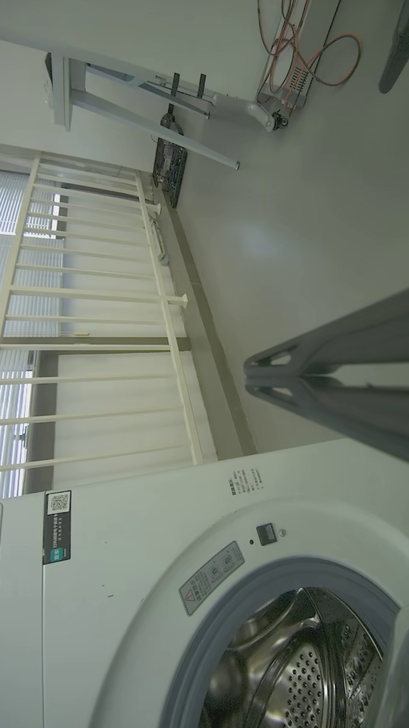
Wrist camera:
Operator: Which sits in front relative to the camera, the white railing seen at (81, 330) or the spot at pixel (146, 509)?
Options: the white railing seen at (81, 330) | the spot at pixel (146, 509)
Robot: the spot at pixel (146, 509)
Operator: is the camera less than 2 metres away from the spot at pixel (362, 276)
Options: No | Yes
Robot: Yes
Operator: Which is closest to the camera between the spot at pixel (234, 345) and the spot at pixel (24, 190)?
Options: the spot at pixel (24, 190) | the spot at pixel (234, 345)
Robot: the spot at pixel (234, 345)
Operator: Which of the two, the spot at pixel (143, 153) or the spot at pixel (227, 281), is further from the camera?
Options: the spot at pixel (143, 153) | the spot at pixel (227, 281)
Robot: the spot at pixel (143, 153)
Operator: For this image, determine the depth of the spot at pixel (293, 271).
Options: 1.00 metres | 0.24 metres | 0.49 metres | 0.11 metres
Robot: 1.00 metres
